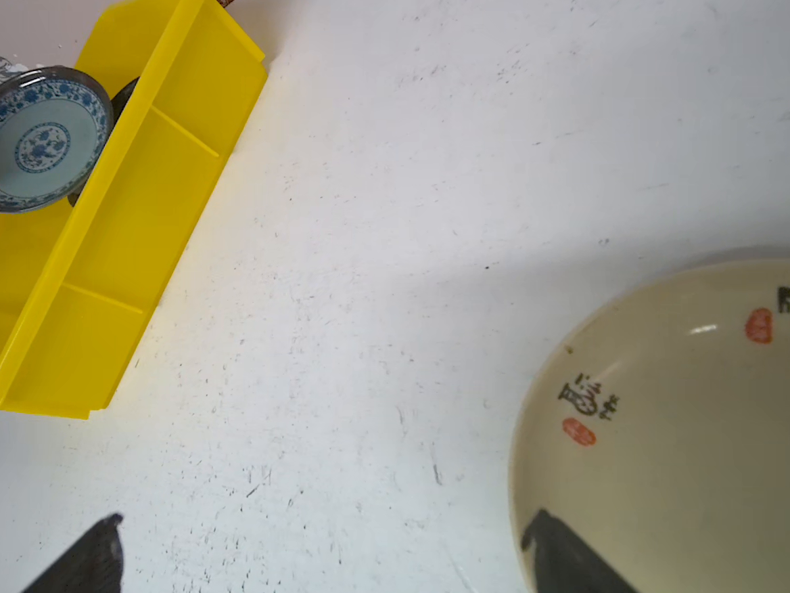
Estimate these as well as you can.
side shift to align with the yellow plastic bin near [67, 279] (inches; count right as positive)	-8.1
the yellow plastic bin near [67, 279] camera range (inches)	14.0
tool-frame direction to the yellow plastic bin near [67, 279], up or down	down
